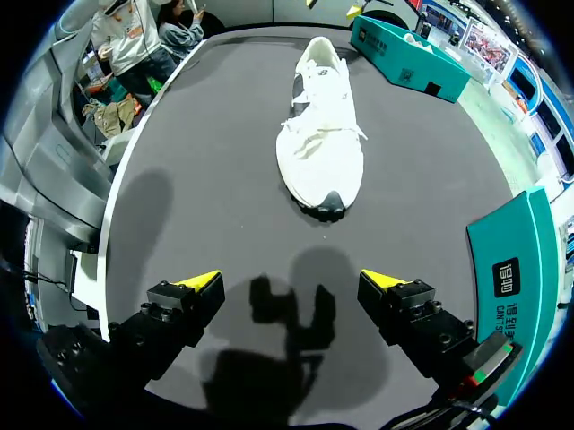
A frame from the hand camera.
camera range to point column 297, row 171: 0.21 m
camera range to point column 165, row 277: 0.19 m
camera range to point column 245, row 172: 0.25 m
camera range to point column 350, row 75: 0.38 m
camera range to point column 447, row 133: 0.32 m
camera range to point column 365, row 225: 0.23 m
